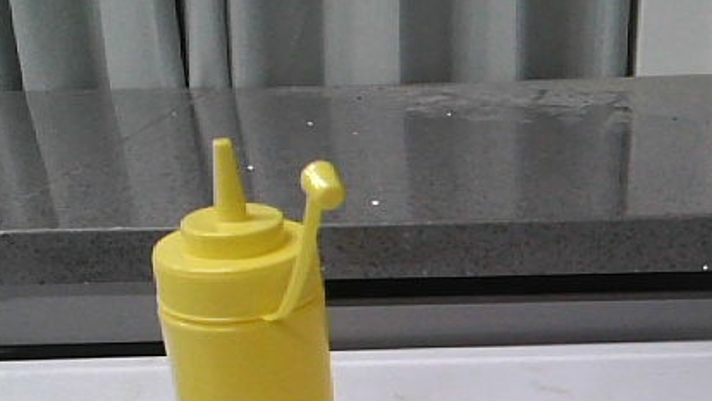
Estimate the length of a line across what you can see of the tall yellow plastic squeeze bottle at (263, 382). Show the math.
Actual size ≈ 5.7 cm
Opposite edges: (175, 383), (330, 382)
Apparent size = sqrt((330 - 175)^2 + (383 - 382)^2) = 155 px
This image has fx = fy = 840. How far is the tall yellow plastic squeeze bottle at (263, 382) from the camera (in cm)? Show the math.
Distance = focal length * actual size / apparent size = 840 * 5.7 / 155 = 30.9 cm
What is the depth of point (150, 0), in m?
1.083
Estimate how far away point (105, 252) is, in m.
0.573
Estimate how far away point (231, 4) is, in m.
1.090
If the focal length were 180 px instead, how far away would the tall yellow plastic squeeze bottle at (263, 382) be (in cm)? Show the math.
Distance = focal length * actual size / apparent size = 180 * 5.7 / 155 = 6.6 cm
